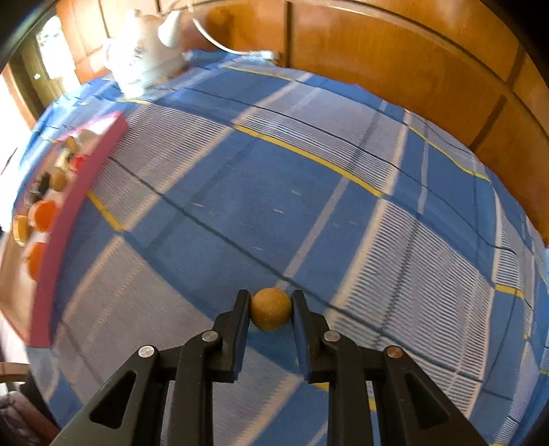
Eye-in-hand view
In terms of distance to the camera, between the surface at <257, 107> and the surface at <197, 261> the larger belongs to the surface at <257, 107>.
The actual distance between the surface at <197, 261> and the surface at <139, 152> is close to sixteen centimetres.
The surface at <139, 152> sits nineteen centimetres from the camera.
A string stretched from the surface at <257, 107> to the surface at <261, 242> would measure eighteen centimetres.
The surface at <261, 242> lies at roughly fifteen centimetres from the camera.
